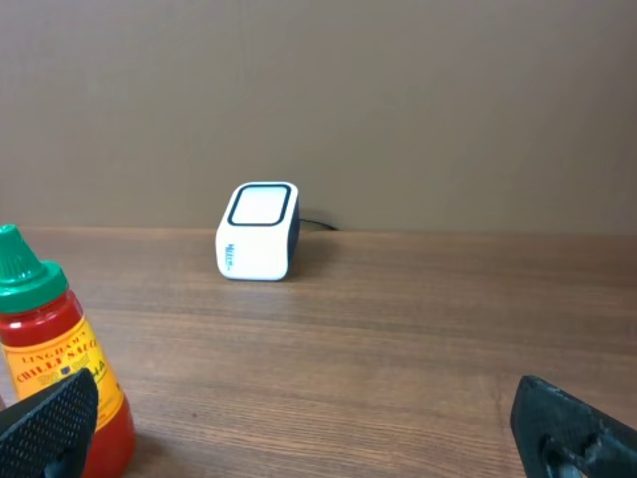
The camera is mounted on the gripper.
farther from camera: pixel (593, 348) or pixel (588, 76)?

pixel (588, 76)

Where along the depth axis is pixel (611, 446), counting from the camera? I need it in millimeters. Leave out the unit.

67

How far are pixel (360, 161) and pixel (611, 446) from each other? I need it in millimeters. Leave out the unit.

556

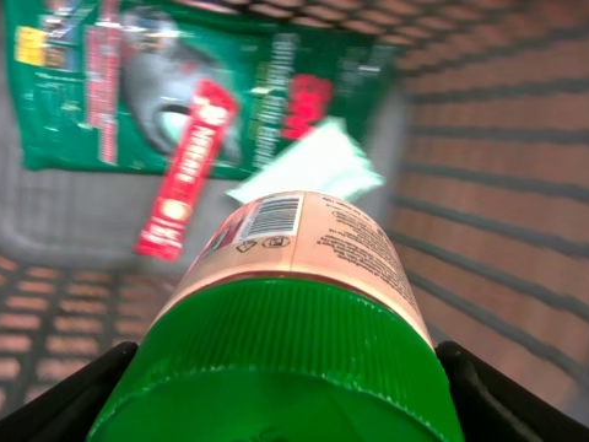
farther from camera: pixel (390, 34) or pixel (285, 257)?

pixel (390, 34)

Where along the depth axis is pixel (360, 119), counting from the camera? I need it in millimeters. Leave out the unit.

366

How far are pixel (474, 179) and pixel (103, 101) from each other? I need it in millimeters. Leave out the unit.

289

